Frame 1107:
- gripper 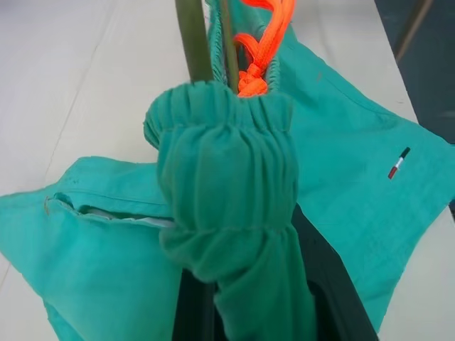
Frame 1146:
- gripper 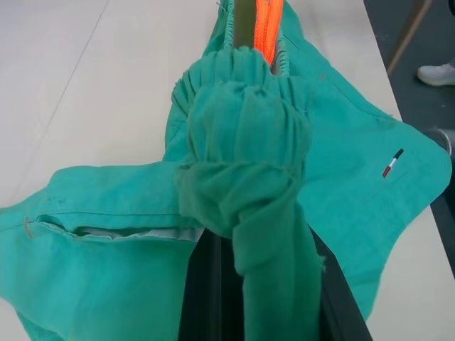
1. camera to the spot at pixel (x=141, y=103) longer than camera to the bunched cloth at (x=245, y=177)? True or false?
true
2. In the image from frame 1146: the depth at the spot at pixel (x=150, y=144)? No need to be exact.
approx. 27cm
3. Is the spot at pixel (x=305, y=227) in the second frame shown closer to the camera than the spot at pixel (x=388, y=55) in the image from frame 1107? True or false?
true
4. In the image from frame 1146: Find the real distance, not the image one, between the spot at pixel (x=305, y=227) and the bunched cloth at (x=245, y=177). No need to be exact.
approx. 2cm
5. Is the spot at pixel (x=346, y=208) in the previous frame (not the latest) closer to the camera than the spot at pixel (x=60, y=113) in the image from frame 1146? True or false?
true
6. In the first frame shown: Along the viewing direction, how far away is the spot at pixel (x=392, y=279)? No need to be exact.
approx. 18cm
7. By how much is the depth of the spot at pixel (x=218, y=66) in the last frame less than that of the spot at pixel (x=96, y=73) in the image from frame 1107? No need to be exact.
26cm
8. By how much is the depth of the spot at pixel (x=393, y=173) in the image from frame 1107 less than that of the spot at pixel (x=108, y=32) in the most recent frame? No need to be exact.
16cm
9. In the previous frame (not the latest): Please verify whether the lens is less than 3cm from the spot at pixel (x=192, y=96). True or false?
false
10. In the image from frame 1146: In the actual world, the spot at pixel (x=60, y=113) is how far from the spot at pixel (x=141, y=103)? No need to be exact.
approx. 9cm
